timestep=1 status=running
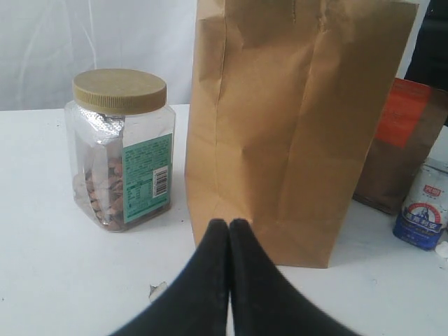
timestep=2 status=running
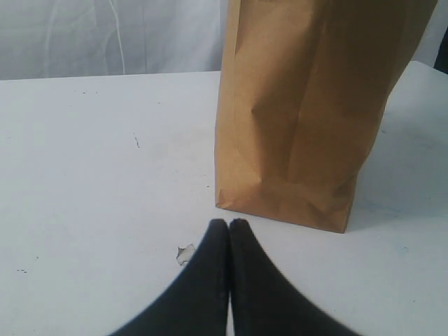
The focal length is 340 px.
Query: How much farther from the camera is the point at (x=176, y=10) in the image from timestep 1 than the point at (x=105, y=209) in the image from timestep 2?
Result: 15.9 in.
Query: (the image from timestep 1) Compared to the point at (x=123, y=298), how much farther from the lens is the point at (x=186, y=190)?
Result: ~2.6 in.
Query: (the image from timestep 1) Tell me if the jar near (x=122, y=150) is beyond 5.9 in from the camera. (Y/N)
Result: Y.
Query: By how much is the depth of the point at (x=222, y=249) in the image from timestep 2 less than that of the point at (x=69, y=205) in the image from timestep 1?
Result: 13.1 in.
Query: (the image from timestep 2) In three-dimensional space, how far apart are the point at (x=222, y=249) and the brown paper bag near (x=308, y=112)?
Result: ~8.5 in.
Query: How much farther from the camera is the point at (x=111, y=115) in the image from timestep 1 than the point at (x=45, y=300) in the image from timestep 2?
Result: 2.5 in.
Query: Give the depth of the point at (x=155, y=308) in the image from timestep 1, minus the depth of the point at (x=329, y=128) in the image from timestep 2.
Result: -8.9 in.
